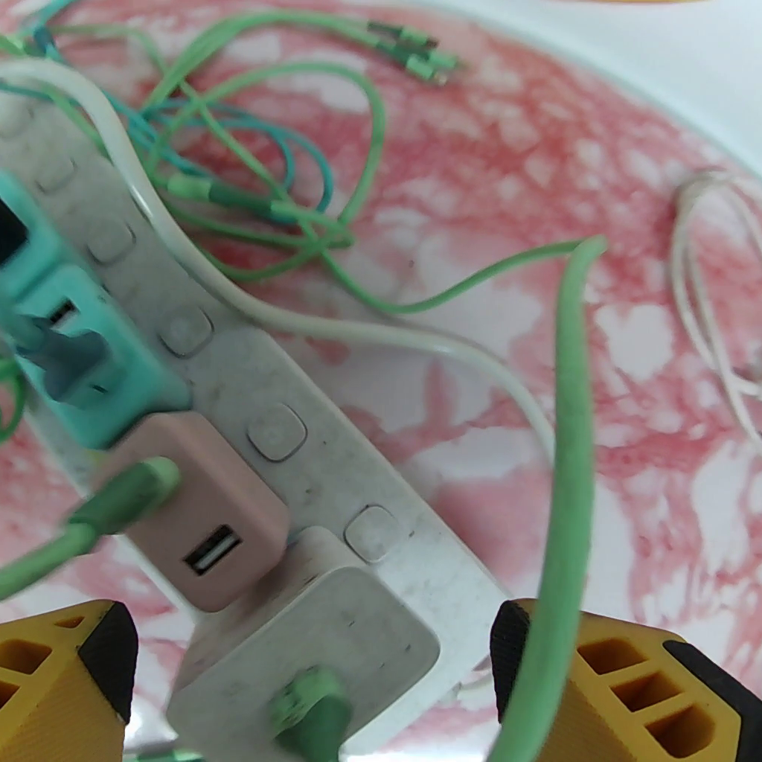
Query: If paint floods the photo upward from the bottom, does the white plug at (333,617) stay clear of it longer than the power strip at (340,462)?
Result: No.
Query: Using a camera frame where z increases straight out from the lens, is the z value of the power strip at (340,462) larger than that of the white plug at (333,617)?
Result: Yes.
